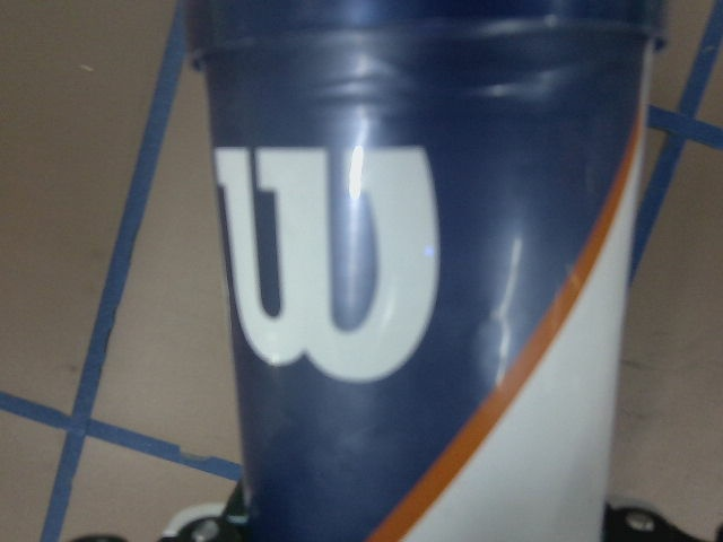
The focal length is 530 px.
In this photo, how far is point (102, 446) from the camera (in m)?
0.280

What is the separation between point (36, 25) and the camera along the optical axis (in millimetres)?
253

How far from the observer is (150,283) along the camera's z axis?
0.268m

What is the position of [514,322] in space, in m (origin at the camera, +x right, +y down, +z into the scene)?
(0.021, 0.007, 0.072)

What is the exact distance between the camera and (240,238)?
7.8 centimetres

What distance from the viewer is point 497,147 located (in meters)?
0.066

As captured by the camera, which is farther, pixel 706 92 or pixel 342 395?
pixel 706 92

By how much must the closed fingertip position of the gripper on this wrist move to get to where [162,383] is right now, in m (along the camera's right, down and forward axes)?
(-0.117, 0.001, 0.115)

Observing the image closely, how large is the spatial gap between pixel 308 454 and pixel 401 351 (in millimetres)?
25

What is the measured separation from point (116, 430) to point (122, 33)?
0.662 ft

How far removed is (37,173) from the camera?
0.857 ft

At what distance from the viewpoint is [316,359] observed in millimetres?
75

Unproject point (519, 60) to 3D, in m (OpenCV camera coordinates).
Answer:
(0.019, -0.026, 0.064)

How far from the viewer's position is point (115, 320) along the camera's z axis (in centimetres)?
27.0

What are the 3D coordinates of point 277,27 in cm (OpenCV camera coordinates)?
(-1.1, -3.0, 6.6)

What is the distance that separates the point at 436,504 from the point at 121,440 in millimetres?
251

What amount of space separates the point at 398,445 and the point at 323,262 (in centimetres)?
2.9

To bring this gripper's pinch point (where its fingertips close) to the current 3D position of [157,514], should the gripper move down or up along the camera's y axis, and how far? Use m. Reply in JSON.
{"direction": "down", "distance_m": 0.074}

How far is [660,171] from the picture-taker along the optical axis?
0.260 m

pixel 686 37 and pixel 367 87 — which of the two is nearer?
pixel 367 87

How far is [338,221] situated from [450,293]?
0.69 inches

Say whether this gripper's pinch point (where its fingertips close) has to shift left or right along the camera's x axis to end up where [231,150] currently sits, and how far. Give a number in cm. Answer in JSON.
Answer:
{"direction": "left", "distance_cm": 3.1}

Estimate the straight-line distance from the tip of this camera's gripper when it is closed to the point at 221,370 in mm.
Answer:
142

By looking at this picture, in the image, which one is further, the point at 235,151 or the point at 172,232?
the point at 172,232

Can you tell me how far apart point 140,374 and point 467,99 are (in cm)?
25.8
